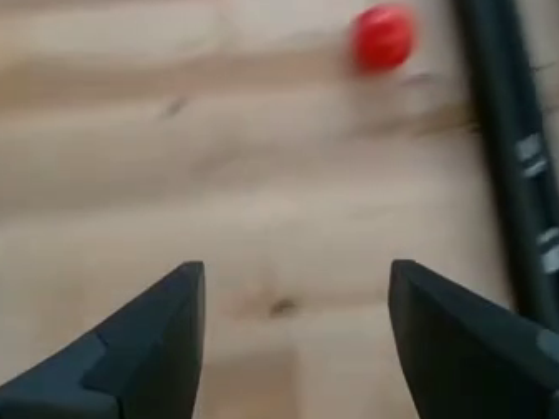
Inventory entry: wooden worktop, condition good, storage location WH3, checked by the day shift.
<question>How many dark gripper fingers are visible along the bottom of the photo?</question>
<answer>Two dark gripper fingers are visible along the bottom of the photo.</answer>
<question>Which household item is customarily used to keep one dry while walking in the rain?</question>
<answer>An umbrella</answer>
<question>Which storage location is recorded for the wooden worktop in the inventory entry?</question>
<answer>Storage location WH3</answer>
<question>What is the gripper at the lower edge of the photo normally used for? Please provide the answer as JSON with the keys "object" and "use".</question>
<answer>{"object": "gripper", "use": "grasping and holding items"}</answer>
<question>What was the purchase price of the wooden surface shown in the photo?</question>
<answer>The purchase price of the wooden surface cannot be determined from the photo.</answer>
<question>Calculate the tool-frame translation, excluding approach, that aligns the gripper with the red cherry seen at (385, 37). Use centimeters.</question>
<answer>right 4.1, then up 3.8</answer>
